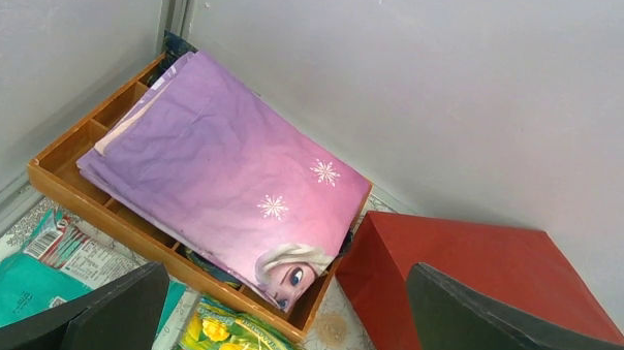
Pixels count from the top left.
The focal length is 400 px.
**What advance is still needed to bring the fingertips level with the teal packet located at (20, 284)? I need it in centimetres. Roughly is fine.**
The axial distance from the jaws to the teal packet located at (20, 284) is 12cm.

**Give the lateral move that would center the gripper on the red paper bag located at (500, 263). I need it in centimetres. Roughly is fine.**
Measured left/right from the fingertips, the red paper bag located at (500, 263) sits 26cm right.

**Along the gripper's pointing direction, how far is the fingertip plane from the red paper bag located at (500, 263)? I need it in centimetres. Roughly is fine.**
The fingertips would draw level with the red paper bag located at (500, 263) after a forward move of 19cm.

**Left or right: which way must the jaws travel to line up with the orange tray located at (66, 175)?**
Relative to the end effector, the orange tray located at (66, 175) falls on the left.

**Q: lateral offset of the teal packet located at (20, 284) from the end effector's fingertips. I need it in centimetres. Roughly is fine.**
The side-to-side move that centers the gripper on the teal packet located at (20, 284) is 26cm left.

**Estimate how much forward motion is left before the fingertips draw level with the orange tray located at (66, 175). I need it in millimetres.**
To be level with the orange tray located at (66, 175), the gripper must still advance 244mm.

